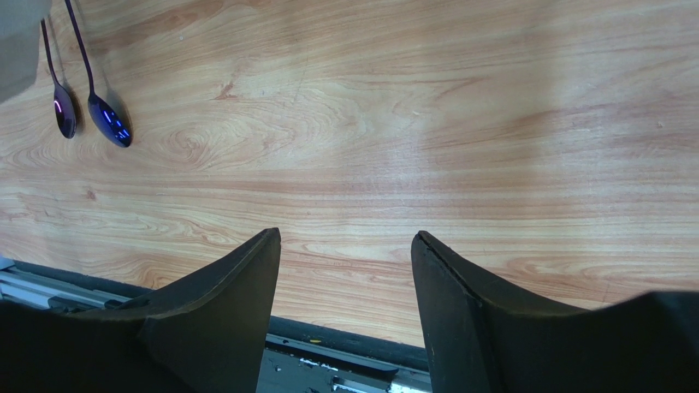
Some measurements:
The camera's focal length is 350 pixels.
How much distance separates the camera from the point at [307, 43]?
About 23.4 cm from the camera.

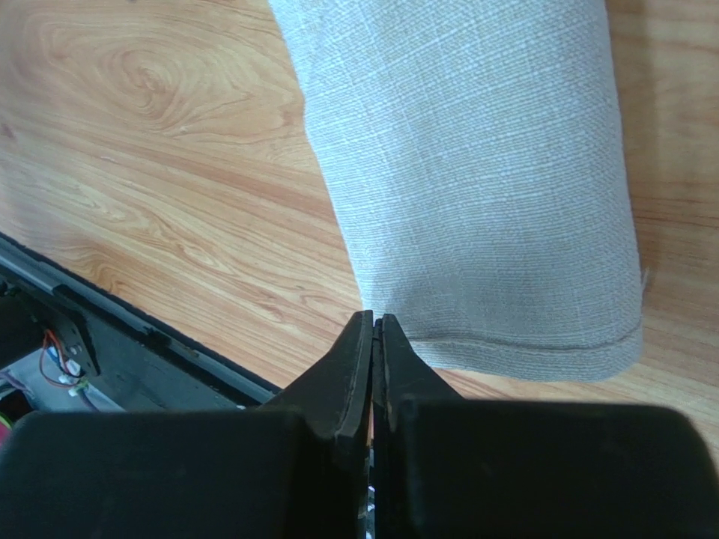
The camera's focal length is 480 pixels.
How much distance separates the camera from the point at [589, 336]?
About 12.3 cm from the camera.

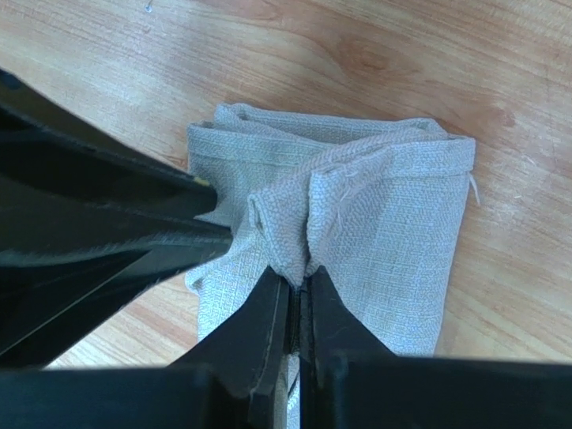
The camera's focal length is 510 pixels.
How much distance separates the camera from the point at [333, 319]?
About 10.0 cm from the camera.

